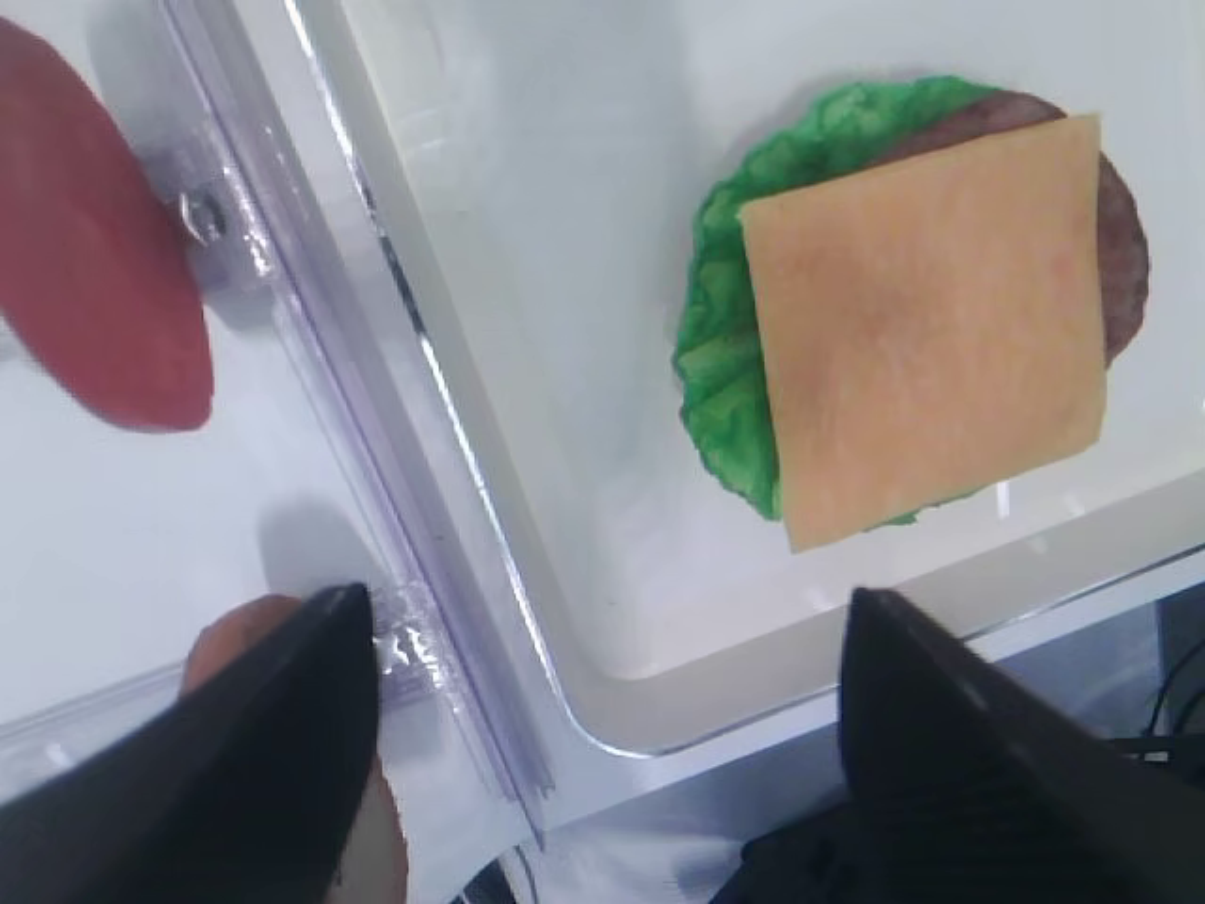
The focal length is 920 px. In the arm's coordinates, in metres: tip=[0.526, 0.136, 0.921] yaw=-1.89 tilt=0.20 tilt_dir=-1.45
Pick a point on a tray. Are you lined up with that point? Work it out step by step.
Tray: at (565, 490)
Where the gripper would land: (513, 369)
Error right in the picture ≈ 0.014 m
Error up in the picture ≈ -0.037 m
Picture right, in the arm's axes = (cos(yaw), sin(yaw)) = (cos(-1.89), sin(-1.89)) = (-0.314, -0.949)
Picture up, in the arm's axes = (-sin(yaw), cos(yaw)) = (0.949, -0.314)
Move = error right * picture right + error up * picture up = 0.014 * (-0.314, -0.949) + (-0.037) * (0.949, -0.314) = (-0.040, -0.002) m
Goal = tip + move = (0.526, 0.136) + (-0.040, -0.002) = (0.486, 0.134) m
Distance to move = sqrt((-0.040)^2 + (-0.002)^2) = 0.040 m
Lined up (within 0.02 m)? 0.040 >= 0.02, so no
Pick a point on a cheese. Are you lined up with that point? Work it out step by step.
Cheese: at (927, 324)
Where the gripper would land: (513, 369)
Error right in the picture ≈ 0.090 m
Error up in the picture ≈ 0.019 m
Picture right, in the arm's axes = (cos(yaw), sin(yaw)) = (cos(-1.89), sin(-1.89)) = (-0.314, -0.949)
Picture up, in the arm's axes = (-sin(yaw), cos(yaw)) = (0.949, -0.314)
Move = error right * picture right + error up * picture up = 0.090 * (-0.314, -0.949) + 0.019 * (0.949, -0.314) = (-0.010, -0.091) m
Goal = tip + move = (0.526, 0.136) + (-0.010, -0.091) = (0.516, 0.045) m
Distance to move = sqrt((-0.010)^2 + (-0.091)^2) = 0.092 m
Lined up (within 0.02 m)? 0.092 >= 0.02, so no
